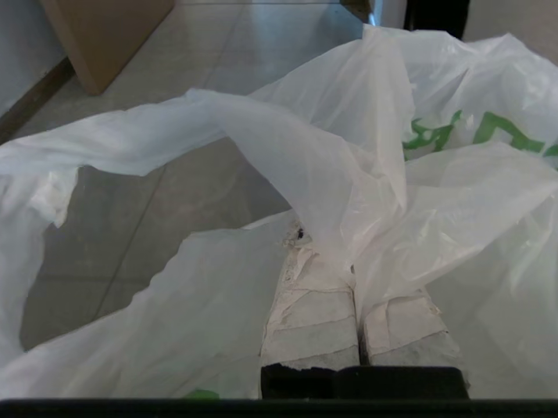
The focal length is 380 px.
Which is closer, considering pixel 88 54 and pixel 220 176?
pixel 220 176

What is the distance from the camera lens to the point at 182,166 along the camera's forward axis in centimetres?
118.9

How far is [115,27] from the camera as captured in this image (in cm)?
161.0

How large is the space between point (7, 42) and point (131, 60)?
18.55 inches

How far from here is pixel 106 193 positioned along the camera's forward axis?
112.9cm

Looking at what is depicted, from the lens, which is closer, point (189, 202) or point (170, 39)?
point (189, 202)

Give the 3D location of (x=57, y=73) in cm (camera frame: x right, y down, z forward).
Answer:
(-89.2, -54.9, 158.4)

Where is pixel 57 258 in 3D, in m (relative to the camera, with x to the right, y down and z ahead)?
(-0.547, 0.122, 0.974)

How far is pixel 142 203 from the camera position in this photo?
1.090 meters

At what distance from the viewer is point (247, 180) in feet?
3.678

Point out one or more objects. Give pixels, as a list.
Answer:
- trash bag (457, 204)

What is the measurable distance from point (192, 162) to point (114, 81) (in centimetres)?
68.9

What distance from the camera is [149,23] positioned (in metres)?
1.905

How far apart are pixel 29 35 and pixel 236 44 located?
80.4cm

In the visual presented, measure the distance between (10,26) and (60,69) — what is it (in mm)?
237

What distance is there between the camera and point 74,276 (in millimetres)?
933

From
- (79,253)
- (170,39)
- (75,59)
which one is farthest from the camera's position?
(170,39)

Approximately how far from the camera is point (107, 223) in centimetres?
104.5
